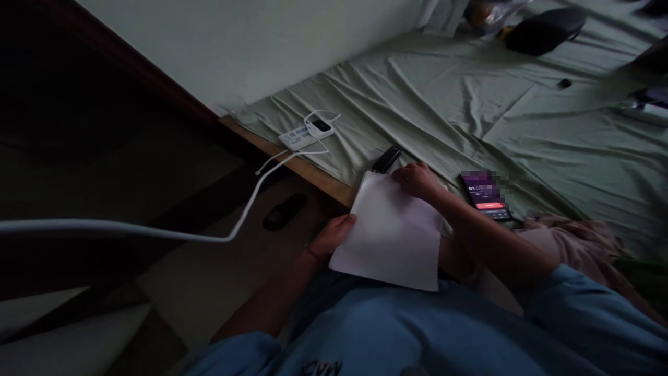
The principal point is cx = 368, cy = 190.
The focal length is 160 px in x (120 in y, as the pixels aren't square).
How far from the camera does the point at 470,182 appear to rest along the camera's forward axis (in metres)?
0.42

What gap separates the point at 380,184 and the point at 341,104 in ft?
1.35

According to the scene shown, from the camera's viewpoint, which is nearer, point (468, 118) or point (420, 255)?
point (420, 255)

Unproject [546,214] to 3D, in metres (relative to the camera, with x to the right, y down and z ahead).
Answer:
(0.420, 0.075, 0.385)

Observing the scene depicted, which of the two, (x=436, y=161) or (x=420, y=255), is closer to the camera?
(x=420, y=255)

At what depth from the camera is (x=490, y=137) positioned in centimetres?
49.2

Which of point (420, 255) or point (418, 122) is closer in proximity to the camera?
point (420, 255)

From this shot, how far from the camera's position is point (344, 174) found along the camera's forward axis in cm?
43.1

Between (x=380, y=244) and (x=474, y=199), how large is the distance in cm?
27.0

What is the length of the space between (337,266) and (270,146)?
1.493 feet

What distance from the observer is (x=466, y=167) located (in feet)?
1.48

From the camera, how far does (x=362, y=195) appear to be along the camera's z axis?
1.274 ft

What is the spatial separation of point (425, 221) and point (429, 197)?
0.282 ft

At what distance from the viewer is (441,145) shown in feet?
1.58

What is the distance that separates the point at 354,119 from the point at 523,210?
22.54 inches

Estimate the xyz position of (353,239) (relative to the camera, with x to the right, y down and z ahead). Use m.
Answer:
(-0.031, 0.134, 0.344)

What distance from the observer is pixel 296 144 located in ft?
1.48

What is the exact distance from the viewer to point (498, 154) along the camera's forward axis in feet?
1.53

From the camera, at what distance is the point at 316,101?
1.840 ft

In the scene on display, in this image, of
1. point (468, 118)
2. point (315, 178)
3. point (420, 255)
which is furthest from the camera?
point (468, 118)

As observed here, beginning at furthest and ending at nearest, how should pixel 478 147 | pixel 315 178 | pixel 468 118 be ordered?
1. pixel 468 118
2. pixel 478 147
3. pixel 315 178

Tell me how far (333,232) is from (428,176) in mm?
248

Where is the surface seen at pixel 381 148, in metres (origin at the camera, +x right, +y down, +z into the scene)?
(0.038, -0.159, 0.472)
